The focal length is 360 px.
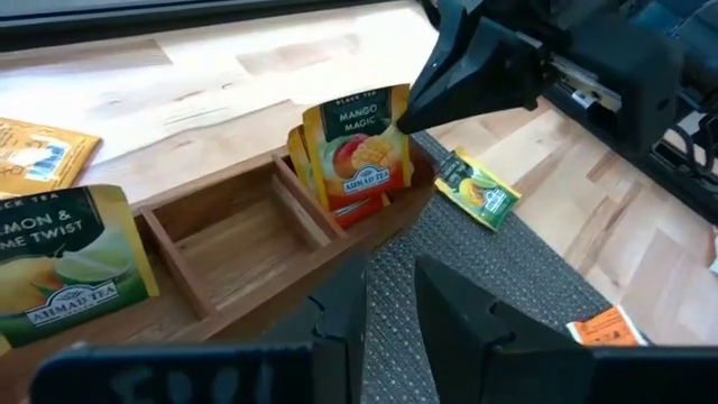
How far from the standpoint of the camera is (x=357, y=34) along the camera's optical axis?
1.448ft

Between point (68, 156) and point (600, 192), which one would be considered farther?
point (600, 192)

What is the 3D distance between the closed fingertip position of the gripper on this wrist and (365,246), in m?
0.11

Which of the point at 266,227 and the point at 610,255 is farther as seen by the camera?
the point at 610,255

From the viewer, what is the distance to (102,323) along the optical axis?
164 mm

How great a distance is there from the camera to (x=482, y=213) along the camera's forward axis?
309 mm

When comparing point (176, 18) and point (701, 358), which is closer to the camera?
point (701, 358)

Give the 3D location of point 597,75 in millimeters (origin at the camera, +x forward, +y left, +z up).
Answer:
(161, -106, 58)

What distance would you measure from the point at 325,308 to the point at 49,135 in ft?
0.87

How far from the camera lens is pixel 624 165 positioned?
1.428ft

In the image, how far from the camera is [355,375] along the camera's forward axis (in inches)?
2.84

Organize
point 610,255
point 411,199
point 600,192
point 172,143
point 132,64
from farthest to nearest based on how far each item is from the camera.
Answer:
point 600,192 → point 610,255 → point 132,64 → point 172,143 → point 411,199

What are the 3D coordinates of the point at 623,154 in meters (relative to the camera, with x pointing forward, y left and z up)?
(0.444, -0.323, 0.063)

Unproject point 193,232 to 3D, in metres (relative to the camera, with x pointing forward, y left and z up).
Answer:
(0.218, 0.102, -0.017)

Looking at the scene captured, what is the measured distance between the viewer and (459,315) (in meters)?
0.07

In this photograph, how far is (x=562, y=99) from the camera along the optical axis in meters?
0.47

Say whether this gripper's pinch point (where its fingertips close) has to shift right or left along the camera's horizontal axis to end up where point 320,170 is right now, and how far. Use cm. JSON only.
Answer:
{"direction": "left", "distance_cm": 3.5}

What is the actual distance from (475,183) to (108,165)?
28.6 centimetres

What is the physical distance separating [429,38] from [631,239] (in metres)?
0.34

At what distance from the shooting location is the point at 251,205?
238 millimetres

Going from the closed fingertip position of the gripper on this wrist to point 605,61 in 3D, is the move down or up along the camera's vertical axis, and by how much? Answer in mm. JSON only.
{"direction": "up", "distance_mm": 81}

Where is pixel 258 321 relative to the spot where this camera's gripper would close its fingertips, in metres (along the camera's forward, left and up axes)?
(0.072, 0.062, -0.039)

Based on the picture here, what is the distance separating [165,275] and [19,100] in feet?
0.63

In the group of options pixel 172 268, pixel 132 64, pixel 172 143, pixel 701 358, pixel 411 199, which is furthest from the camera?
pixel 132 64

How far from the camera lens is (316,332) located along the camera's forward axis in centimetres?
6.2

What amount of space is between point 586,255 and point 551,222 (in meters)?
0.04

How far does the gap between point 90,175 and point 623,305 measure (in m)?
0.41
